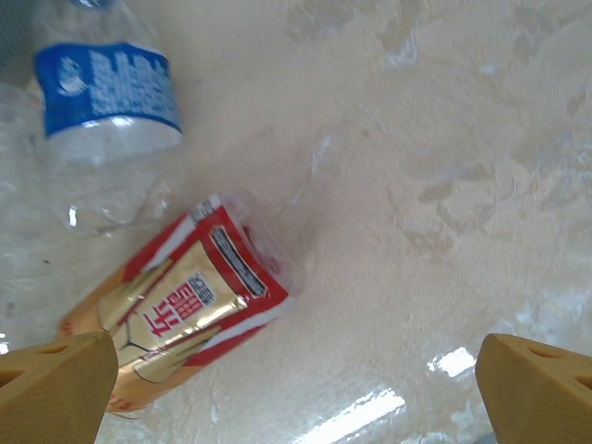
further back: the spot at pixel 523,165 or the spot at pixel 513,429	The spot at pixel 523,165
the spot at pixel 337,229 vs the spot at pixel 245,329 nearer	The spot at pixel 245,329
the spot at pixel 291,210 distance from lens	199 millimetres
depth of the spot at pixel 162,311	140 millimetres
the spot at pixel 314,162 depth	200 millimetres
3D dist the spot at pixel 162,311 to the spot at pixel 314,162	109 millimetres
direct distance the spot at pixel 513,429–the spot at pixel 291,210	140 millimetres
